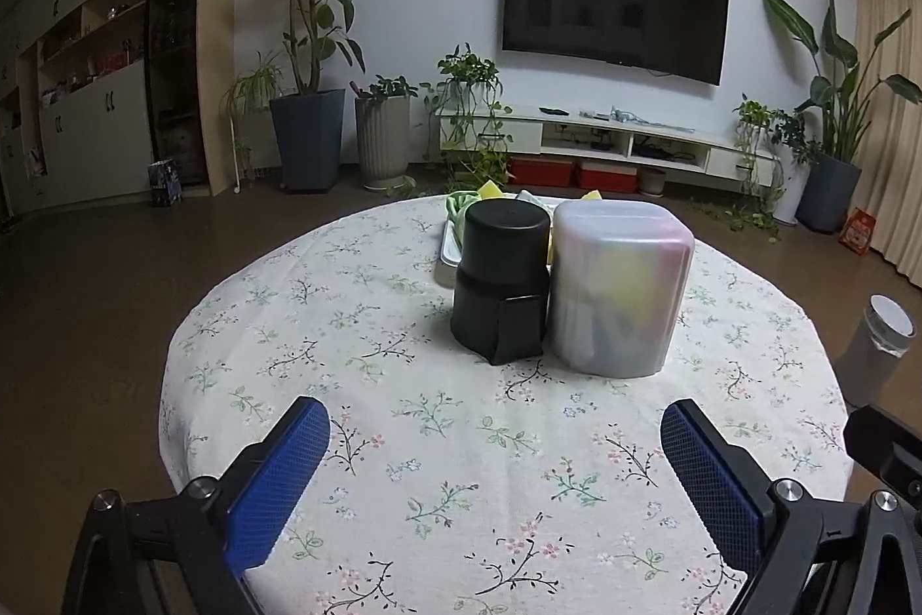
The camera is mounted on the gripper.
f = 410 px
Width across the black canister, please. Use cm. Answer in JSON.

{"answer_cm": 7.6}

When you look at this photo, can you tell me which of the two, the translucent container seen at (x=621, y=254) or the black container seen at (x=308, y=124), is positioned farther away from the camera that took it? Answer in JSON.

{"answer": "black container"}

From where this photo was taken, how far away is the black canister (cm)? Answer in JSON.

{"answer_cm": 31.0}

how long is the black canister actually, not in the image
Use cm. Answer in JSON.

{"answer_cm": 13.6}

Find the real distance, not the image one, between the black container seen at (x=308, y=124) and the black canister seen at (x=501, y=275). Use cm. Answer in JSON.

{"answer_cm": 187.8}

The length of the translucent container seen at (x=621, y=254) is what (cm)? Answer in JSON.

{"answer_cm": 14.8}

